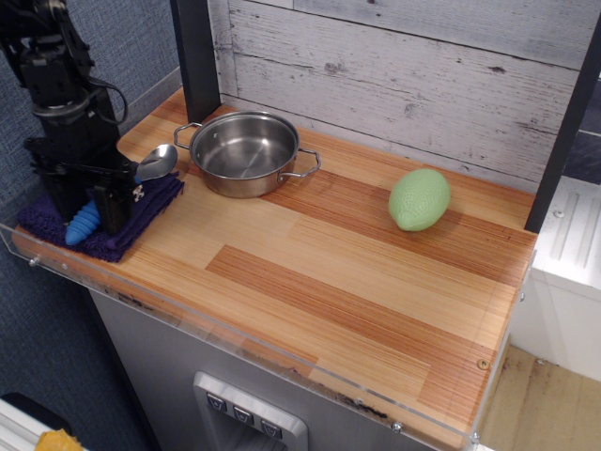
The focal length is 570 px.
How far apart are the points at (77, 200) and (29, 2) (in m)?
0.184
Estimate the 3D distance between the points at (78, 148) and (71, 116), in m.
0.027
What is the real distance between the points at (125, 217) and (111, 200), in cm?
3.8
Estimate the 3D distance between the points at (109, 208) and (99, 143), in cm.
4.9
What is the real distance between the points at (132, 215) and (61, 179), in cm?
6.1
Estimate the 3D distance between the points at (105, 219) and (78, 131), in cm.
7.3
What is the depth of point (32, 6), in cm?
32.5
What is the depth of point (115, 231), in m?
0.450
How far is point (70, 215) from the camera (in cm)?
47.0
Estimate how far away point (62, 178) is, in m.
0.448
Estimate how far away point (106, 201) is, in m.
0.426
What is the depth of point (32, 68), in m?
0.372
